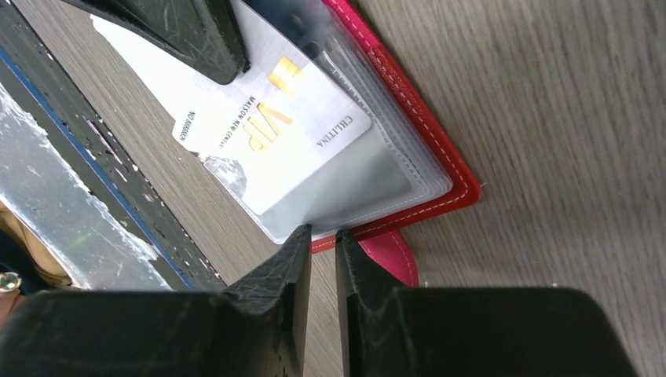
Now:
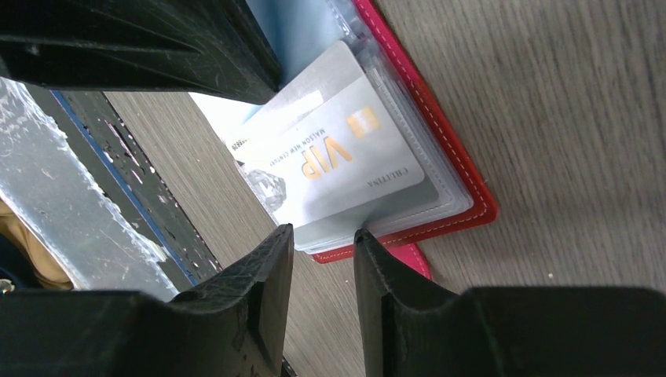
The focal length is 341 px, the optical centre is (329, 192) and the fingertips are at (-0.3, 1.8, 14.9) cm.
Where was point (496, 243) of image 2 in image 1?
[495, 250]
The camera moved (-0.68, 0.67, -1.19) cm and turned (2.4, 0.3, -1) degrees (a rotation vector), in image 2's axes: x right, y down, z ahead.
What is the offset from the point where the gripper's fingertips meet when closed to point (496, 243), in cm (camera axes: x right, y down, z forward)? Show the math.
Match in image 1: (495, 250)
Lens distortion: small
Without the rotation = (495, 250) rotated by (-2.4, -0.3, 1) degrees = (493, 268)
Shift in y = 268 - 243 = 25 px
Pixels from centre = 268 - 192 = 76 px
Depth = (focal length * move down - pixels from centre * move ahead) / shift = (341 * 0.67 - 76 * (-1.19)) / 25 = (228.47 - (-90.44)) / 25 = 318.91 / 25 = 12.8 cm
Right of the camera = (x - centre x) * depth / focal length = (496 - 329) * 12.8 / 341 = 6.3 cm
Down from the camera = (y - centre y) * depth / focal length = (243 - 192) * 12.8 / 341 = 1.9 cm
From the fingertips = (right, down, depth) - fingertips = (6.3, 1.9, 12.8) - (-0.3, 1.8, 14.9) = (6.6, 0.1, -2.1) cm
Would the fingertips close on that exact spot? no
